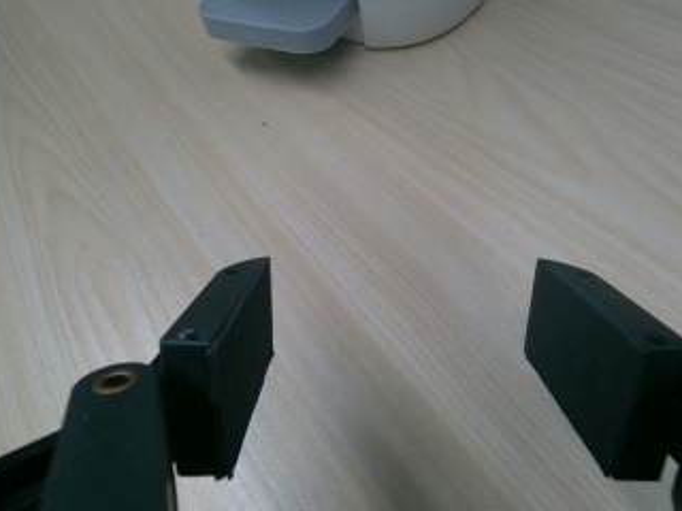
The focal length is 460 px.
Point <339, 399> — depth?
142 mm
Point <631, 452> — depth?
69 mm
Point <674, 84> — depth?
193 mm
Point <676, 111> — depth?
185 mm
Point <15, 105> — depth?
240 mm
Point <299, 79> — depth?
224 mm
